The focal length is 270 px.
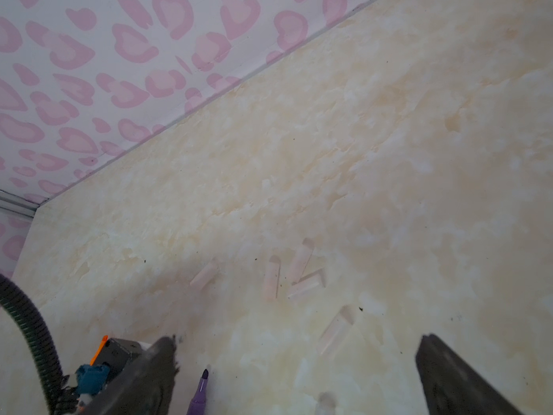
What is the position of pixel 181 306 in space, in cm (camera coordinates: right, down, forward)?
(-11.8, 11.7, 34.9)

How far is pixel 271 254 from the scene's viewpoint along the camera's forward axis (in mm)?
310

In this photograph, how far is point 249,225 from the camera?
34.2cm

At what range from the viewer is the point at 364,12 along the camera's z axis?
38.2cm

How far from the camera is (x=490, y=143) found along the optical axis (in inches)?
9.15

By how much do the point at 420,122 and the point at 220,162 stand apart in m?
0.282

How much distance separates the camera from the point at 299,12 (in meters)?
0.421

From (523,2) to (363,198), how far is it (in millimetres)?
267

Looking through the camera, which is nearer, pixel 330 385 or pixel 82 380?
pixel 82 380

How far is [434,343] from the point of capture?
8.2 centimetres

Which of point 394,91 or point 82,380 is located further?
point 394,91

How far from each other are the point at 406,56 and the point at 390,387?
33.6 cm

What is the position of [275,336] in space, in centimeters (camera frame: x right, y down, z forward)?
(0.1, 12.1, 27.2)

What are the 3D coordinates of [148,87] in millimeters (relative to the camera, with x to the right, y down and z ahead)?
(-237, -210, 509)

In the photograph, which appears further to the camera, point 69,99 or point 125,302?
point 69,99

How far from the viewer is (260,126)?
0.402 metres

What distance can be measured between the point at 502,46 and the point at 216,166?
38.0 centimetres

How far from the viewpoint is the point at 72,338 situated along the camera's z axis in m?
0.436

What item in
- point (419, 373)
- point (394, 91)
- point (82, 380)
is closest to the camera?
point (419, 373)

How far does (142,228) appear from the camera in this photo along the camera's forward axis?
454 millimetres

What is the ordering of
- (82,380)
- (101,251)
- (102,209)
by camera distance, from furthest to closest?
(102,209), (101,251), (82,380)

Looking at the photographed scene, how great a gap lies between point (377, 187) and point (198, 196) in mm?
264

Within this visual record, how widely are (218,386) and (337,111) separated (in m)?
0.327
